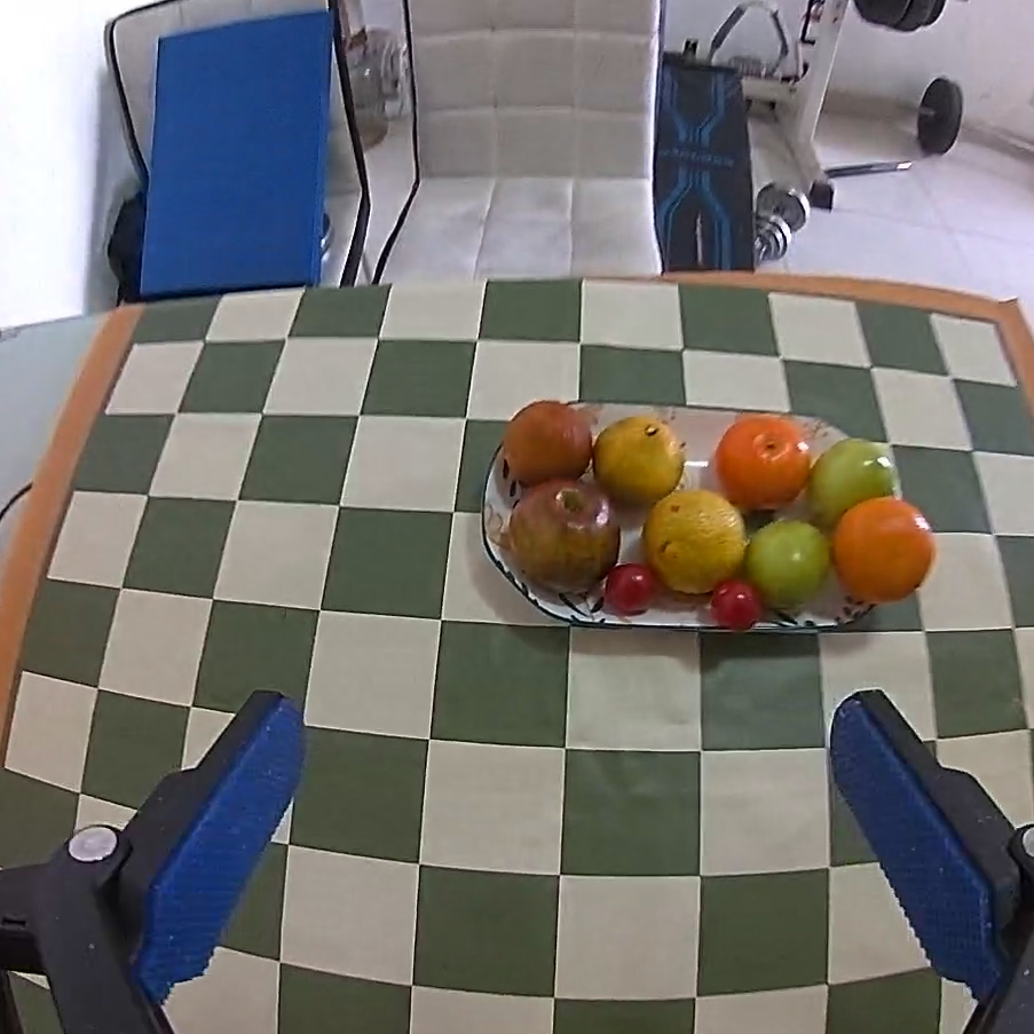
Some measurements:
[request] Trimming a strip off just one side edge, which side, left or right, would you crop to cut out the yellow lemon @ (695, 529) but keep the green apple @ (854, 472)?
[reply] left
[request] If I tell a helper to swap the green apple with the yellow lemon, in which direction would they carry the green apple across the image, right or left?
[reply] left
